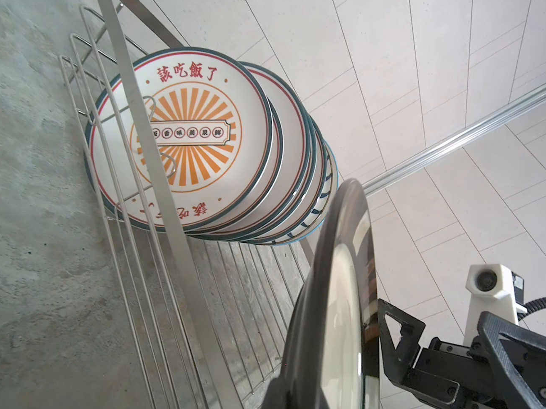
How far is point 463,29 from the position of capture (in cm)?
63.0

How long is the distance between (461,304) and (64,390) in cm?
82.4

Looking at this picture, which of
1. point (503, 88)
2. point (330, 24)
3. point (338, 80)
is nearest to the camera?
point (330, 24)

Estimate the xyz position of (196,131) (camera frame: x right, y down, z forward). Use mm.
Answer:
(-76, -67, 296)

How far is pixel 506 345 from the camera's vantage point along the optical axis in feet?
0.640

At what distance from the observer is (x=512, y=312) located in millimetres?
243

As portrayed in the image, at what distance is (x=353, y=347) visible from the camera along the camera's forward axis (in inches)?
7.99

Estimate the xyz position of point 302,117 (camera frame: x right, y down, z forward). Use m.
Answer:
(0.034, -0.090, 0.327)

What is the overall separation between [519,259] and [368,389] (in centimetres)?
72.0

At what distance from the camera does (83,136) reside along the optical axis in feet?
0.936

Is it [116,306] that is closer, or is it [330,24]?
[116,306]

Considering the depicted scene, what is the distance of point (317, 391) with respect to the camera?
71mm

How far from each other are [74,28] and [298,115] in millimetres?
309

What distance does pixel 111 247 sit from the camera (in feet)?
0.903

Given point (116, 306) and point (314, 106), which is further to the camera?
point (314, 106)

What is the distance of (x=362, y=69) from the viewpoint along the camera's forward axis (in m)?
0.651

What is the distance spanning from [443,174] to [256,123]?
0.796m

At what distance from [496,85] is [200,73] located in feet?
2.742

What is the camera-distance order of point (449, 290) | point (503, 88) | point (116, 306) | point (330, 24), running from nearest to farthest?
point (116, 306), point (330, 24), point (449, 290), point (503, 88)

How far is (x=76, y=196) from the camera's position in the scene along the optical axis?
0.272 m

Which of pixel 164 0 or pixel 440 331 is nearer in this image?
pixel 164 0

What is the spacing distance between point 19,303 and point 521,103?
1.137 m

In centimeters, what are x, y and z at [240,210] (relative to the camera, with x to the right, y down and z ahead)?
(-3.0, 0.6, 27.0)
